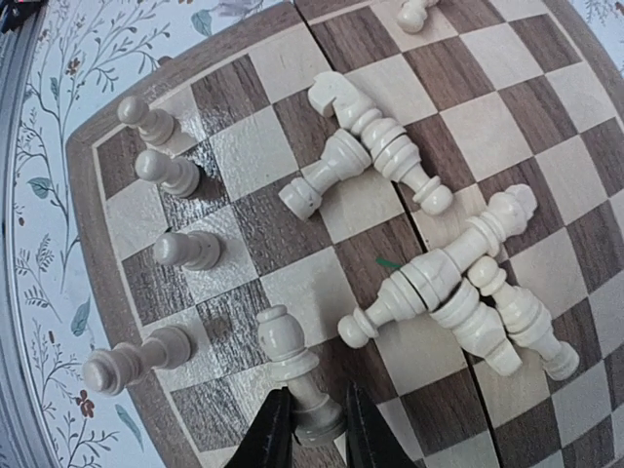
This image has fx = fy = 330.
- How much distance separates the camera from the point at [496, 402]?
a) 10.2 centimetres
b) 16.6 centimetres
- a)
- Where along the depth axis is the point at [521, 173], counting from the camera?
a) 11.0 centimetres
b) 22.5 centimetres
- a)
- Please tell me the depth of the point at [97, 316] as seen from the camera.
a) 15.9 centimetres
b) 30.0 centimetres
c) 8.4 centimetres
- a)
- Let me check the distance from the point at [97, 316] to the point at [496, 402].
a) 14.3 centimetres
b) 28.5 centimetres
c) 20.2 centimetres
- c)
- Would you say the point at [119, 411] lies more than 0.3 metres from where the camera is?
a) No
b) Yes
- a)
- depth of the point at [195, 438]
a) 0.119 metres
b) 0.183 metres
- a)
